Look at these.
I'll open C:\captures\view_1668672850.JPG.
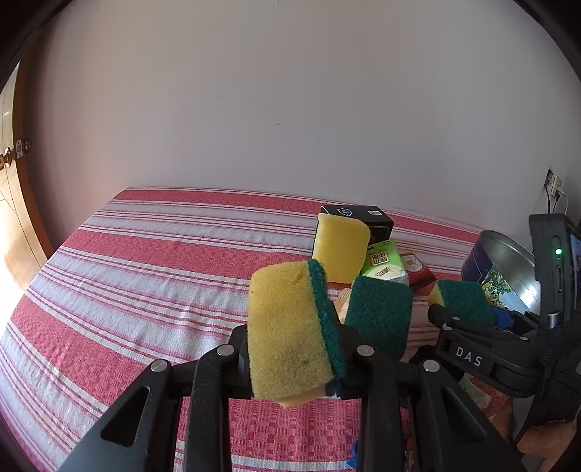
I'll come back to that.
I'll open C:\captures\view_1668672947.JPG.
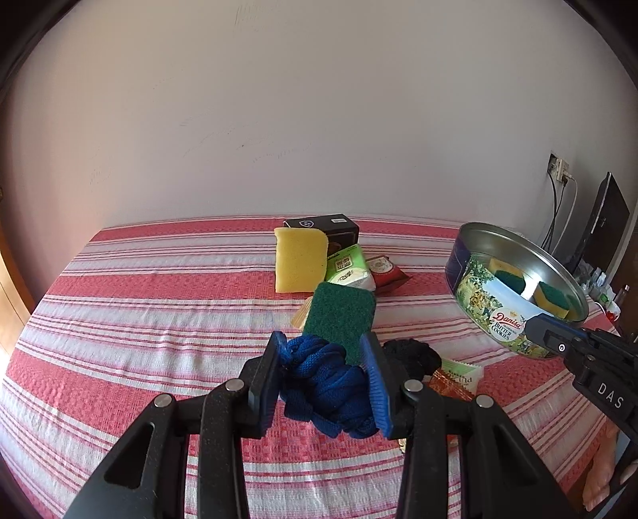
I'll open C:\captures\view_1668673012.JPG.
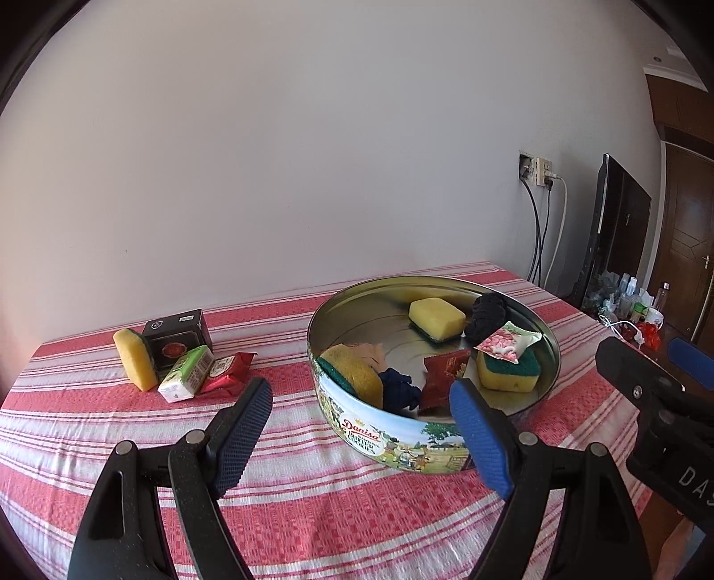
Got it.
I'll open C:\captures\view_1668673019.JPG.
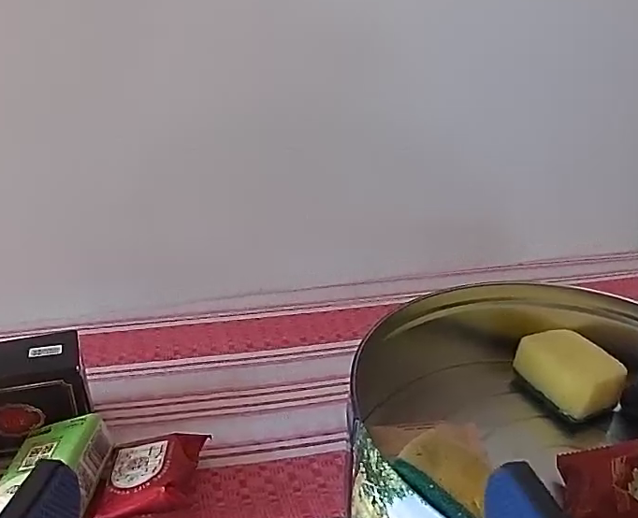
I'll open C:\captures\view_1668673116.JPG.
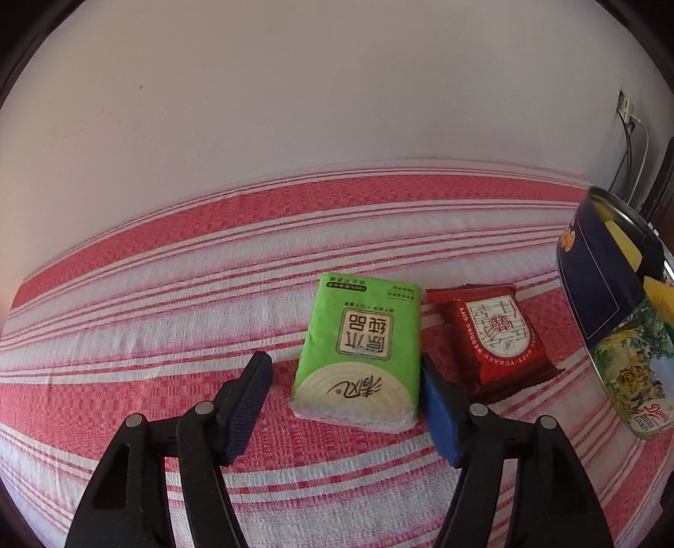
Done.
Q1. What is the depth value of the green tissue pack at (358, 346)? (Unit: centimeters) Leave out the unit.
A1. 9.8

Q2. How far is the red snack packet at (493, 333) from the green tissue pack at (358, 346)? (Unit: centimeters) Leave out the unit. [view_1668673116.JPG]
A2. 6.2

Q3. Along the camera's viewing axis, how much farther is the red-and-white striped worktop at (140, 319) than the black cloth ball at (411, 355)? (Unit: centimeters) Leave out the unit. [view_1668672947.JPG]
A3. 5.7

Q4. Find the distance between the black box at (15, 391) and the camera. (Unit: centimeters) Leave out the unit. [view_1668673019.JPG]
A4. 27.6

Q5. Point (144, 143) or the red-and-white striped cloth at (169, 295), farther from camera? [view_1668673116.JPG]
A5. point (144, 143)

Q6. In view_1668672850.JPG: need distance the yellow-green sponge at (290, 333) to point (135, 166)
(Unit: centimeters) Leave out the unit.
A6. 61.6

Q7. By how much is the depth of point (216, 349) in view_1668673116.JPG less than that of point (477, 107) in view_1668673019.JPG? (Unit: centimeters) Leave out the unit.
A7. 39.8

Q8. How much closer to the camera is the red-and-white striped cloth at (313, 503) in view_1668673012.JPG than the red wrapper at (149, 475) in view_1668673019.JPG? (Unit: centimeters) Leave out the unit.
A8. 8.3

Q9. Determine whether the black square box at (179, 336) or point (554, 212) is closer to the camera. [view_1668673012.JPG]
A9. black square box at (179, 336)

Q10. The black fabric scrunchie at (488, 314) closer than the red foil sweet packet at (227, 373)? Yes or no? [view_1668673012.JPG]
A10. no

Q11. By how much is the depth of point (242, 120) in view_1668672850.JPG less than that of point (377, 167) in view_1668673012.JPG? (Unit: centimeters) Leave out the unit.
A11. 6.7

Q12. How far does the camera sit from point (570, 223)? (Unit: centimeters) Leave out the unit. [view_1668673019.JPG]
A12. 60.9

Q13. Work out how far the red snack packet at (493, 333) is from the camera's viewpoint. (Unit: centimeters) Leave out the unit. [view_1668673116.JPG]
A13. 10.2

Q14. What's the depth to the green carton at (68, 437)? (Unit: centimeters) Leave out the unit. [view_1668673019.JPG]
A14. 26.1

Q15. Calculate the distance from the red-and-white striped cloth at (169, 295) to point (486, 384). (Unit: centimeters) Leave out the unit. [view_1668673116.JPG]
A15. 18.1

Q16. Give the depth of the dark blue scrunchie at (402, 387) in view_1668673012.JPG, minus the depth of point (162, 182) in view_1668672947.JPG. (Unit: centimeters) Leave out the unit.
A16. -16.0

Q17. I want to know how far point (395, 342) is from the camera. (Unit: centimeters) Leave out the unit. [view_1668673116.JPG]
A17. 9.9

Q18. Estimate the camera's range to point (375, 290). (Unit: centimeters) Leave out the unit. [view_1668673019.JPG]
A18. 52.3

